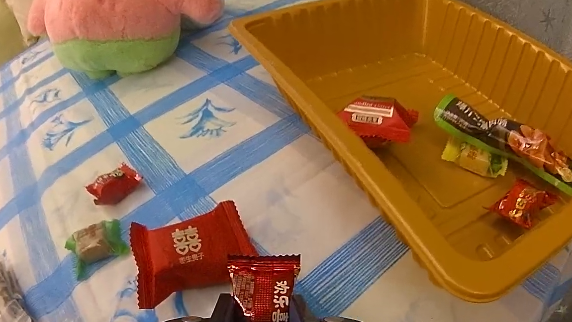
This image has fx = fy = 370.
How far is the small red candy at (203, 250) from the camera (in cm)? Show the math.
Real size ~ 6.1 cm
Opposite edges: (137, 266), (250, 240)
Apparent size = sqrt((250 - 137)**2 + (266 - 240)**2) = 116 px
Depth = focal length * real size / apparent size = 370 * 6.1 / 116 = 19.5 cm
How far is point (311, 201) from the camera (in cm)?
22.7
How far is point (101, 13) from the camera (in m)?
0.30
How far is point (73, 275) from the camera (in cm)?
22.2
